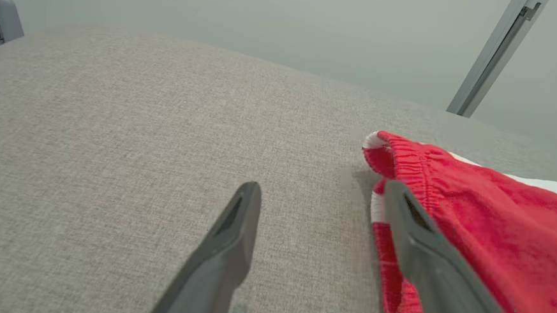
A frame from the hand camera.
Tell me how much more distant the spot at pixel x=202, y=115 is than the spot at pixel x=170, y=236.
3.6 inches.
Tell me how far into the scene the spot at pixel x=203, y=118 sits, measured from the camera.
10.4 inches.
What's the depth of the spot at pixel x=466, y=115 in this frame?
26.5 inches.
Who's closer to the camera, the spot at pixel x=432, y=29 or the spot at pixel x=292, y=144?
The spot at pixel x=292, y=144.
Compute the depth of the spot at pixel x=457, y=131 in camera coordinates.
12.9 inches.
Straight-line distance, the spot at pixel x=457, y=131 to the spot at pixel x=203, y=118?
10.5 inches.
